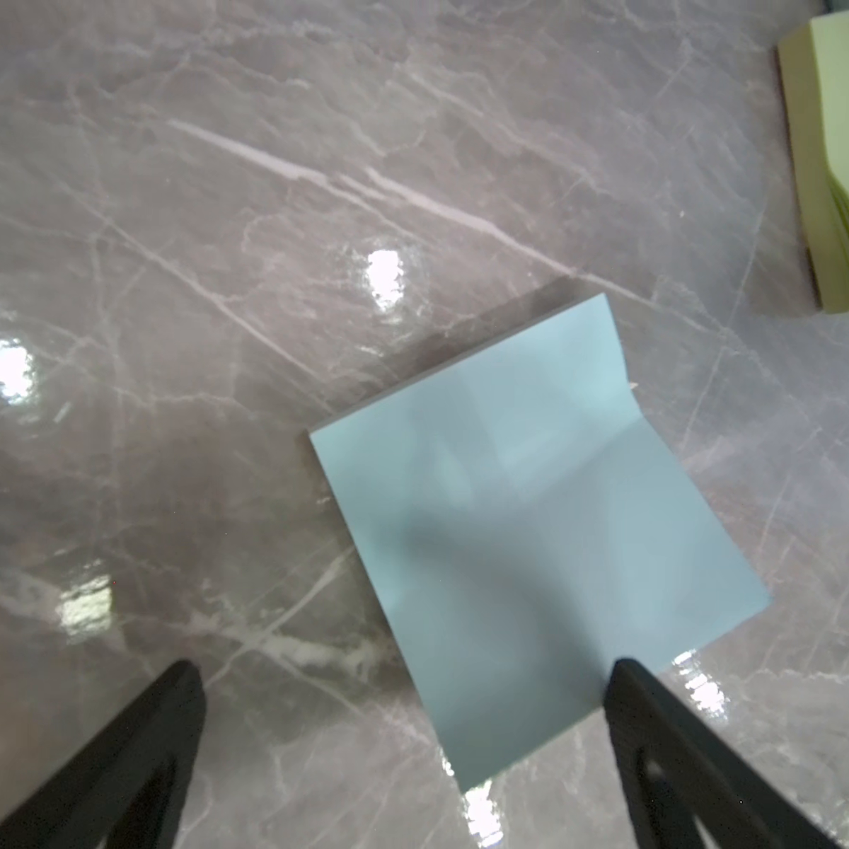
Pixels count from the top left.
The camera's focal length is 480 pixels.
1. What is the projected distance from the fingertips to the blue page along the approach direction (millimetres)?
19 mm
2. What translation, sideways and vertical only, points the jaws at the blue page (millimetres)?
right by 31 mm and up by 15 mm
